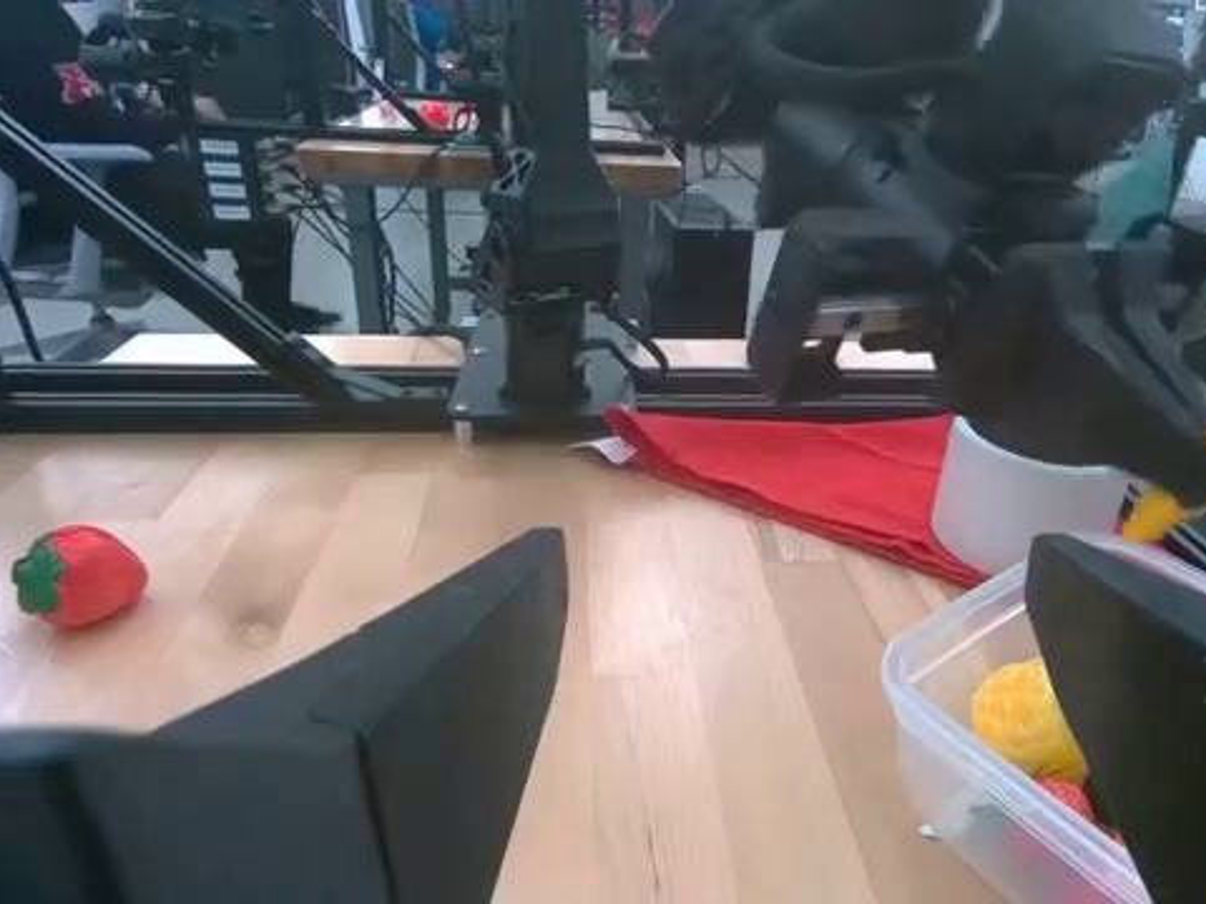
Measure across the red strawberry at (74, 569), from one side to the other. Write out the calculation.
Real size ≈ 4.7 cm
Edge pixels: (54, 529), (101, 624)
Size in the image = √((101 − 54)² + (624 − 529)²) = 106 px
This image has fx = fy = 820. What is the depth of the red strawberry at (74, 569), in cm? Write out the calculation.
Depth = focal length × real size ÷ size in the image = 820 × 4.7 ÷ 106 = 36.4 cm
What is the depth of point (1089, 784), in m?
0.302
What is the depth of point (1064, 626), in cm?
9.7
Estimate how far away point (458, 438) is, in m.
0.559
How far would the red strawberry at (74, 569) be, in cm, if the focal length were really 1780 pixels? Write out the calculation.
Depth = focal length × real size ÷ size in the image = 1780 × 4.7 ÷ 106 = 78.9 cm
